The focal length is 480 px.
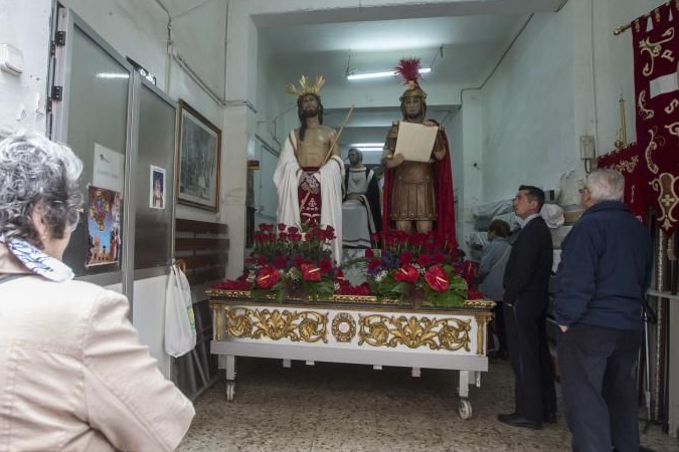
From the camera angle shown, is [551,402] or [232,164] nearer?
[551,402]

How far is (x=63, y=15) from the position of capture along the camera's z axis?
1.66 meters

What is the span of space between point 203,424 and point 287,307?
0.88 metres

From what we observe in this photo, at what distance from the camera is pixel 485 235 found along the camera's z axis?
23.9ft

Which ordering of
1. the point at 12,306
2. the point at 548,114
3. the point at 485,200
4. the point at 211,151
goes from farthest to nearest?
1. the point at 485,200
2. the point at 548,114
3. the point at 211,151
4. the point at 12,306

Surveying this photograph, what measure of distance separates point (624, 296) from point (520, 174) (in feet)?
13.7

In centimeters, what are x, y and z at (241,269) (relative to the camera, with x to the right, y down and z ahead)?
(-101, 44, 477)

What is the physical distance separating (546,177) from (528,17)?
2060mm

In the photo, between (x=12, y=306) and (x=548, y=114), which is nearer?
(x=12, y=306)

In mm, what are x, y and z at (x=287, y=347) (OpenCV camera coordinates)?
(-360, 808, 3177)

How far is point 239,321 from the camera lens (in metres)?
3.21

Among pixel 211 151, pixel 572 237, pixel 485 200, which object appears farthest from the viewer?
pixel 485 200

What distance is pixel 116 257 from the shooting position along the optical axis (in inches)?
79.7

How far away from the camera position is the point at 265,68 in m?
6.89

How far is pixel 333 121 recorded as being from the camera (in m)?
9.81

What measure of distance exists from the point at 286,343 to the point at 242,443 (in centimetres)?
73

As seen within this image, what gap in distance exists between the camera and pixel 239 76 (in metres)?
4.82

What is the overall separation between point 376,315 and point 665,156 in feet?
6.33

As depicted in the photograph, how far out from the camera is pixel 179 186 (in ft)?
11.6

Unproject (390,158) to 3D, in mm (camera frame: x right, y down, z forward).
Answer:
(450, -624, 4421)

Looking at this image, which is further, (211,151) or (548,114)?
(548,114)

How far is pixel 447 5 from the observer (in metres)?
4.78

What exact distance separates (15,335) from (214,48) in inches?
177
